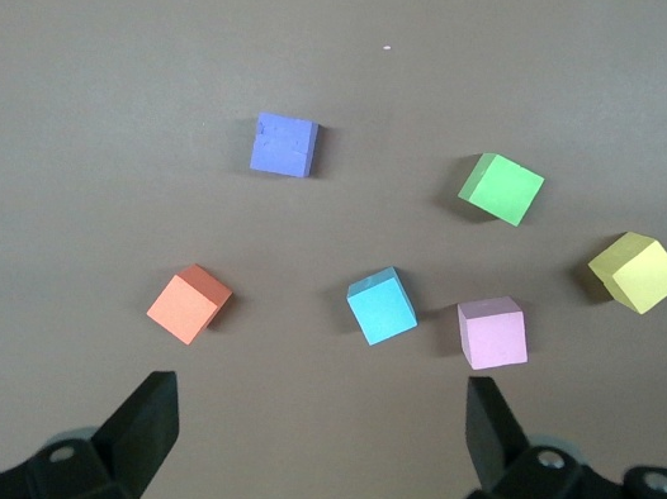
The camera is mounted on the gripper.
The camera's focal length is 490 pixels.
Moving your eyes upward from the bottom of the picture, which do you hit first: the light blue block @ (379, 302) or the green block @ (500, 188)? Return JSON. -> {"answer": "the light blue block"}
In a coordinate system for this image where y increases upward, would the green block @ (500, 188) get a lower y value than the light blue block @ (379, 302)? Return JSON. -> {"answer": "no"}
To start with the rightmost of the two items in the image, which should the arm pick up, the pink block @ (492, 323) or the light blue block @ (379, 302)? Return JSON. -> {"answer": "the pink block"}
Which answer, left or right, is the true side of the gripper where the green block @ (500, 188) sits in the camera view? Return JSON. -> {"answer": "right"}
Which side, left or right, should the arm veer to avoid clipping the pink block @ (492, 323)? Return JSON. -> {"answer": "left"}
